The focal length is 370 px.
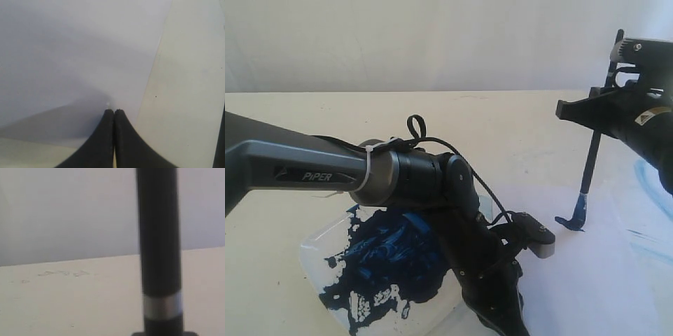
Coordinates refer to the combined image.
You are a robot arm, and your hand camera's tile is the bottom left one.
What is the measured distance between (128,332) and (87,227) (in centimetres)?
22.6

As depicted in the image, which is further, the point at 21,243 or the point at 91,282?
the point at 21,243

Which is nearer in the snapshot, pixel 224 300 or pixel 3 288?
pixel 224 300

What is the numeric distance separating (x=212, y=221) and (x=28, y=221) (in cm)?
27.9

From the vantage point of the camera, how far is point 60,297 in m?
0.48

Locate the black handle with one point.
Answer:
[156, 212]

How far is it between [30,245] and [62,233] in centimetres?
5.8

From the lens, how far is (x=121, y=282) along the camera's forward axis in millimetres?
480

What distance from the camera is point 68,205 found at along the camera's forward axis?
565 millimetres

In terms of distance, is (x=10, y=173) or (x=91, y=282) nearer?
(x=91, y=282)

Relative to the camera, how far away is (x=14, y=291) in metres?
0.50

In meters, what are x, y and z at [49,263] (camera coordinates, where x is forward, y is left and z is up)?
(0.547, 0.089, -0.016)

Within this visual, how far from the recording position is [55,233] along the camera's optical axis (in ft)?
1.95

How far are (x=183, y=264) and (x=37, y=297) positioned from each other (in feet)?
0.63

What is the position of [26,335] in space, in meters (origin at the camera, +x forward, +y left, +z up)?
(0.428, 0.094, -0.093)

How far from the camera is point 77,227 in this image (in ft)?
1.92

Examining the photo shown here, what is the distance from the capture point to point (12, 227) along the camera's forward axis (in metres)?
0.60

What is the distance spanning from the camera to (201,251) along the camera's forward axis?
1.670ft
